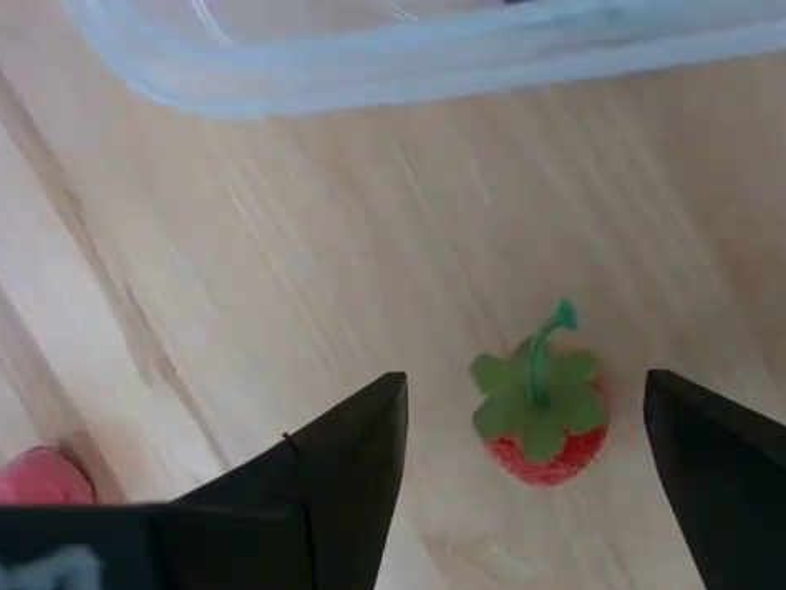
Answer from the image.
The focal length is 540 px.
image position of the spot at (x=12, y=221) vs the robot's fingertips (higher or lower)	higher
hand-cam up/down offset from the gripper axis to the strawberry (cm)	down by 0.7
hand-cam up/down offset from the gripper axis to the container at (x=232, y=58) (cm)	up by 6.5
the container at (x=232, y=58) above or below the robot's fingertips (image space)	above
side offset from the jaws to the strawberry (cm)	right by 0.4
